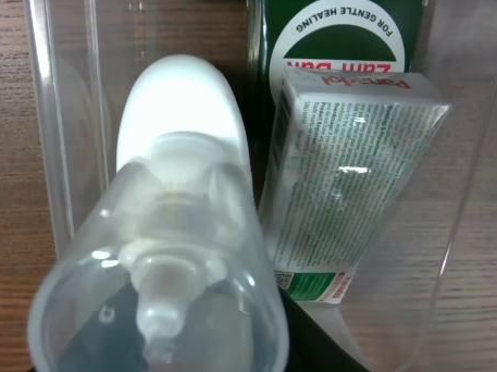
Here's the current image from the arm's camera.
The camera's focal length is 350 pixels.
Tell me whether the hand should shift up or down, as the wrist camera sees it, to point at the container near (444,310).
down
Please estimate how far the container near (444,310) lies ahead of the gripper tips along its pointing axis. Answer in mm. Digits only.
87
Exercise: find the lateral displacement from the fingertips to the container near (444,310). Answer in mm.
right: 149
